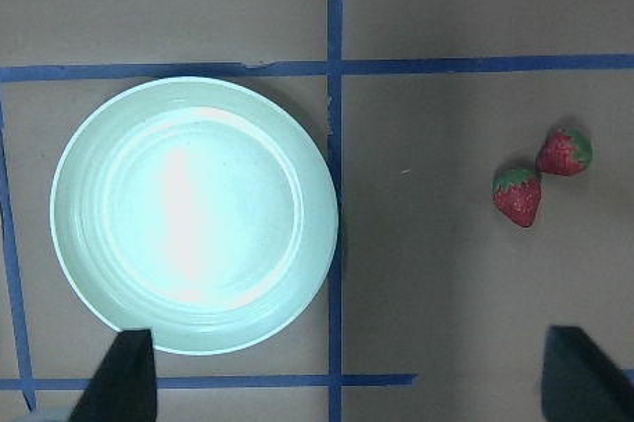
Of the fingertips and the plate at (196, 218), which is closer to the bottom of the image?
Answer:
the fingertips
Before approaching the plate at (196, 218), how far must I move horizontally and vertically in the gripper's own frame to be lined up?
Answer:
9 cm left, 5 cm down
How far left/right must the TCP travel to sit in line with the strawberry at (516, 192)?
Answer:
13 cm right
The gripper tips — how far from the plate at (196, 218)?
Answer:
approx. 32 cm
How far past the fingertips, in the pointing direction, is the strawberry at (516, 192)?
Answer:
approx. 28 cm
